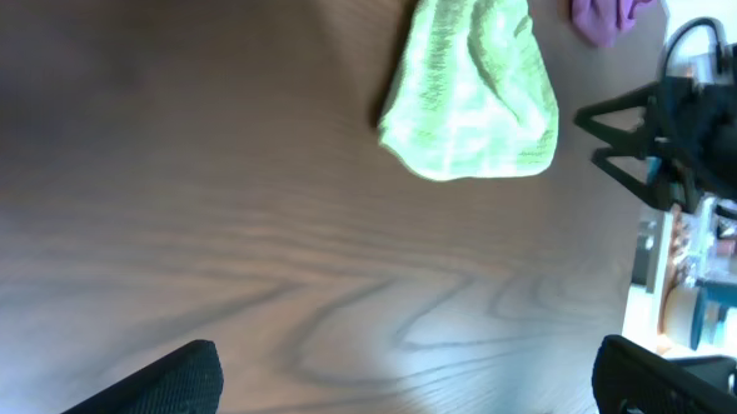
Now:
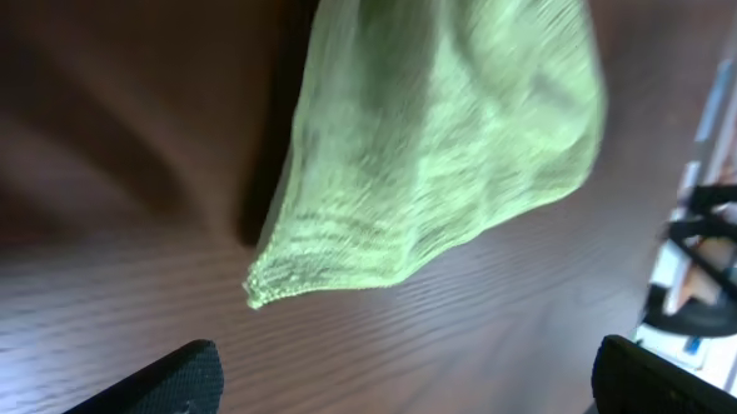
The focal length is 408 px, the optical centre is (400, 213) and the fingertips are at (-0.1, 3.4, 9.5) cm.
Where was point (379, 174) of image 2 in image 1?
[435, 100]
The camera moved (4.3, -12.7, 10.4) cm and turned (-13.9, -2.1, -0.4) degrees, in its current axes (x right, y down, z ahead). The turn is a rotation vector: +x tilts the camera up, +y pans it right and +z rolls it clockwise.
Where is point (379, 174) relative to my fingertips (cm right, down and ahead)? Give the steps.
Same point in image 1: (435, 100)
Lens distortion: small
With the camera's turn undone = (435, 100) rotated by (13.9, 2.1, 0.4) degrees = (456, -17)
Parallax in y = -17 - 174 = -191 px
Pixels from centre = -17 - 213 = -230 px
Depth = (focal length * move down - pixels from centre * move ahead) / parallax = (408 * (-12.7) - (-230) * 10.4) / (-191) = (-5181.6 - (-2392)) / (-191) = -2789.6 / (-191) = 14.6 cm
Right of the camera = (x - centre x) * depth / focal length = (379 - 400) * 14.6 / 408 = -0.8 cm
Down from the camera = (y - centre y) * depth / focal length = (174 - 213) * 14.6 / 408 = -1.4 cm
Offset = (right, down, depth) - fingertips = (-0.8, -1.4, 14.6) - (-0.1, 3.4, 9.5) = (-0.7, -4.8, 5.1) cm
Between the fingers? no
